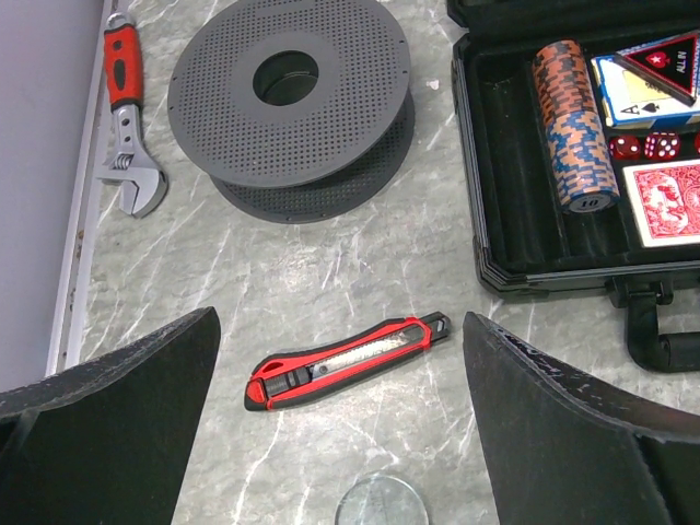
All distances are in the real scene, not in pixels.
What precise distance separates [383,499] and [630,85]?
363 mm

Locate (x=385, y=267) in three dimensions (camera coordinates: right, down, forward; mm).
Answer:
(29, 4, 379)

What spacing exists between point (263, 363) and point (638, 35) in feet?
1.278

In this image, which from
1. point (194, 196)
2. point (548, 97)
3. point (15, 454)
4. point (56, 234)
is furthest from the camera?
point (56, 234)

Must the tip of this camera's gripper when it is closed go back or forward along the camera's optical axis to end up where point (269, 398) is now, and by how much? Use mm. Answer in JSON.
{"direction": "forward", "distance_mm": 195}

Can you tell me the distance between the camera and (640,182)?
340 millimetres

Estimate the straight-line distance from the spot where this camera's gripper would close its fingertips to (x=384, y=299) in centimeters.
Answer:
22.4

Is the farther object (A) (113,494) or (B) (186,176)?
(B) (186,176)

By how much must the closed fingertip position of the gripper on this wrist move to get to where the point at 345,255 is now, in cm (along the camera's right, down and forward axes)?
(-0.1, -2.4, 24.0)

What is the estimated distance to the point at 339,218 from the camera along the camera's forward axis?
40.1cm

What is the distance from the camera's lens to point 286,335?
0.375 m

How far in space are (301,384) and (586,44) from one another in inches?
13.73

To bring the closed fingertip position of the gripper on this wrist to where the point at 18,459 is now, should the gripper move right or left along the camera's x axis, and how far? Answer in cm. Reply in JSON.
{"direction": "left", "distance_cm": 4.1}

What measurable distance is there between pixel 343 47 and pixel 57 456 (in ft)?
1.209

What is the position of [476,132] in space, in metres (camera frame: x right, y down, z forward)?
(0.098, -0.101, 0.365)

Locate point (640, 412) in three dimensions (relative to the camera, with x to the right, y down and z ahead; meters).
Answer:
(0.045, 0.023, 0.071)

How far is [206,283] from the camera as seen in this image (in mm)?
402

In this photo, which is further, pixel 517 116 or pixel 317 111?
pixel 517 116

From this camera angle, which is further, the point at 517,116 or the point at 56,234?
the point at 56,234

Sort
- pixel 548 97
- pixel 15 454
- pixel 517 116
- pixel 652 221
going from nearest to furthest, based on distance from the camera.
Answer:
pixel 15 454 < pixel 652 221 < pixel 548 97 < pixel 517 116

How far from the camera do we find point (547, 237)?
35.0cm

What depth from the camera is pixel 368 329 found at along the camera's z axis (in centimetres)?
35.2

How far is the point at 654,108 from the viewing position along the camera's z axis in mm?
354

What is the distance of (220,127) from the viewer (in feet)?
1.219

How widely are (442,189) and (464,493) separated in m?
0.231

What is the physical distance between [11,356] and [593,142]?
0.500 metres

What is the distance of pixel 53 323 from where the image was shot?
0.438 m
